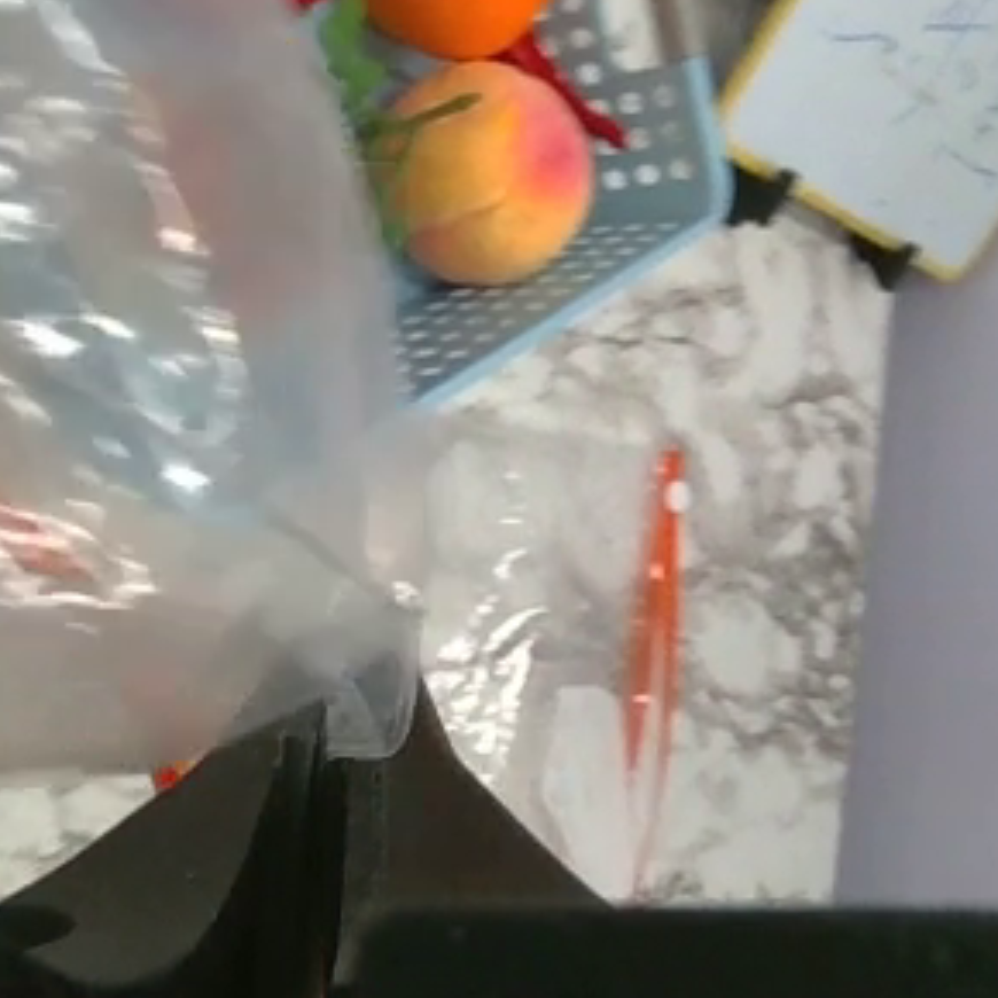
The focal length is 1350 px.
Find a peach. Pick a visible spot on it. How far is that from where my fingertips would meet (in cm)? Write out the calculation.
Where the fingertips would meet: at (343, 671), depth ≈ 14.9 cm
Peach: at (490, 190), depth ≈ 47.2 cm
Forward = object depth - fingertip depth = 47.2 - 14.9 = 32.3 cm
Right of the fingertips ≈ 3.6 cm
Down from the fingertips ≈ -12.8 cm
Straight-line distance = sqrt(forward^2 + right^2 + down^2) = sqrt(32.3^2 + 3.6^2 + (-12.8)^2) = 34.9 cm
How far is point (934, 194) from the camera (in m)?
0.768
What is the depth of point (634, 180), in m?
0.555
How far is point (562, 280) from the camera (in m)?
0.501
